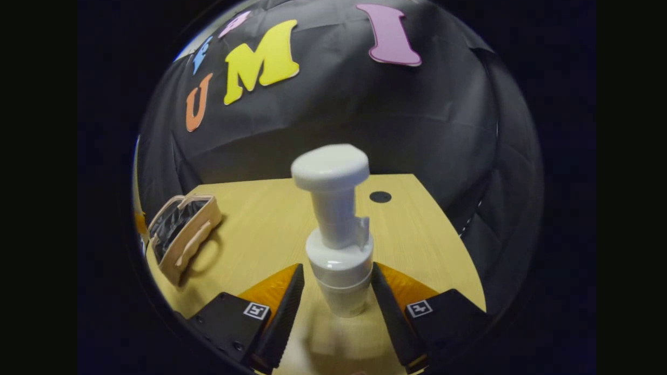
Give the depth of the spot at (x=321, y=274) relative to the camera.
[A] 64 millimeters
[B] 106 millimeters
[B] 106 millimeters
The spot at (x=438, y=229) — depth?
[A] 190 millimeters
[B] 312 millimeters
[B] 312 millimeters
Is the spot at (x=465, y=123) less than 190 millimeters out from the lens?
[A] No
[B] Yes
[A] No
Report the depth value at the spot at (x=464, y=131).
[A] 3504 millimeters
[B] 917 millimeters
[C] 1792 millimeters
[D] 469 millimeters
[D] 469 millimeters
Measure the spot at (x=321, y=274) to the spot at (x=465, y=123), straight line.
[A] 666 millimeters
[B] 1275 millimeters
[A] 666 millimeters
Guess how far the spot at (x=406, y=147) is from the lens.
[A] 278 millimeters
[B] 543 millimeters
[B] 543 millimeters
